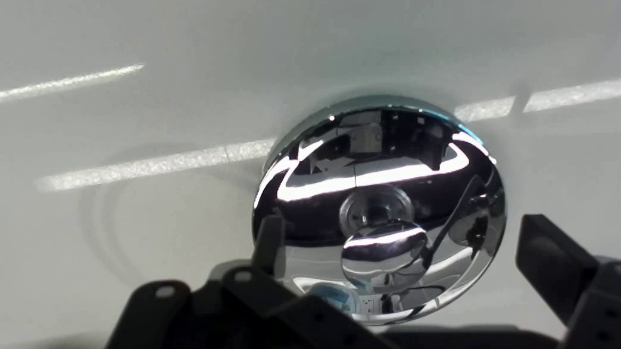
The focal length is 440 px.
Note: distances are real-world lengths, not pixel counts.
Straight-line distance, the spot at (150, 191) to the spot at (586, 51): 8.6 inches.
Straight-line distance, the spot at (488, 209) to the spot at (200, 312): 6.3 inches.
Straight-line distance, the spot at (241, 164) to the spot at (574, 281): 5.9 inches.
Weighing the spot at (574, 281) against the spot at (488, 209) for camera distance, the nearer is the spot at (574, 281).
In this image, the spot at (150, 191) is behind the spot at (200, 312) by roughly 4.6 inches.
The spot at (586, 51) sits 7.7 inches from the camera.
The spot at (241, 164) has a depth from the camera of 8.7 inches.
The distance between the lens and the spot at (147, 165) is 8.7 inches.
